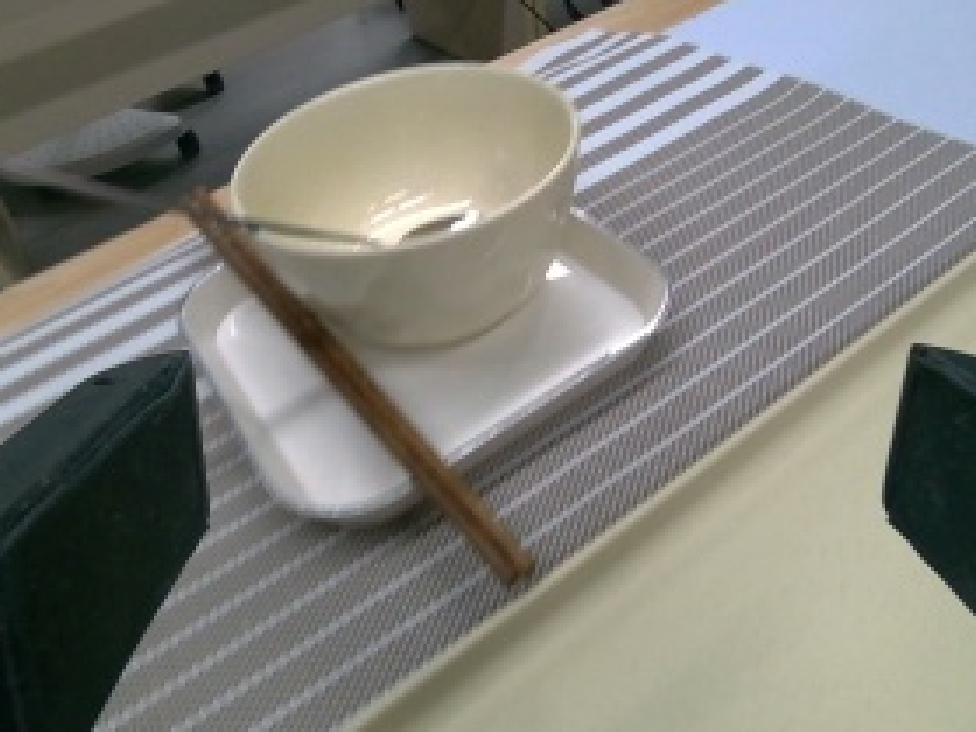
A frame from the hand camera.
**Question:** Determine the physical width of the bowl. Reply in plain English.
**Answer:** The bowl is roughly 112 mm across.

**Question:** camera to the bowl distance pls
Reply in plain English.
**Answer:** The estimated depth of the bowl from the camera is 310 mm.

